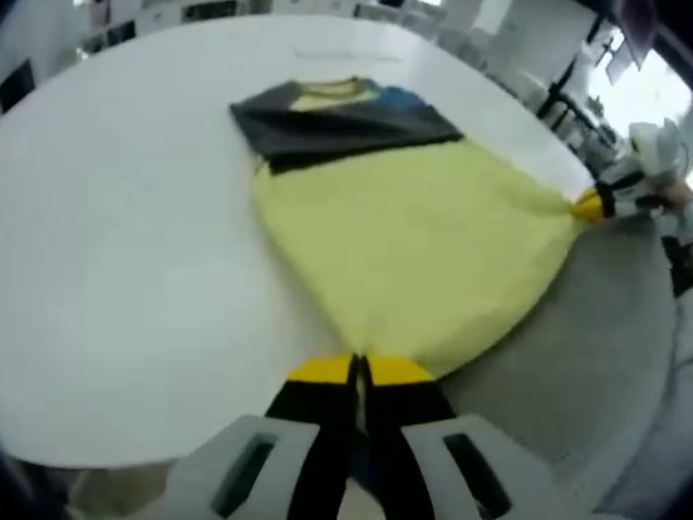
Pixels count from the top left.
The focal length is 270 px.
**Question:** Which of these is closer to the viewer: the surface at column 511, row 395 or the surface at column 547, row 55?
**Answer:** The surface at column 511, row 395.

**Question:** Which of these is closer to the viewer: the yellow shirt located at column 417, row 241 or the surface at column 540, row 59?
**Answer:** The yellow shirt located at column 417, row 241.

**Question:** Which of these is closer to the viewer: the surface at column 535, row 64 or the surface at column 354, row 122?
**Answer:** The surface at column 354, row 122.

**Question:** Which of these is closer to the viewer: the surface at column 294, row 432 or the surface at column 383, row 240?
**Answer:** The surface at column 294, row 432.

